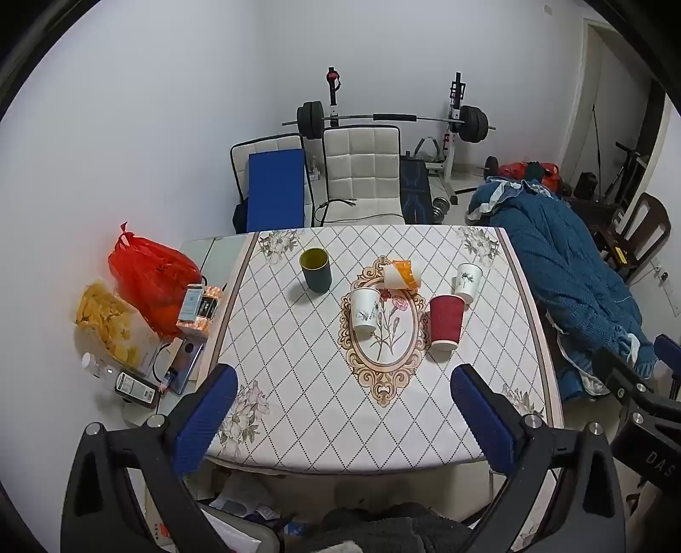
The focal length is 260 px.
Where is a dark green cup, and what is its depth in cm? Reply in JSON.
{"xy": [315, 263], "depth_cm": 65.4}
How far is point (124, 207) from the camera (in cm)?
56.5
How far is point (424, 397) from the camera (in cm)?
51.1
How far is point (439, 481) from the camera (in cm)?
91.1
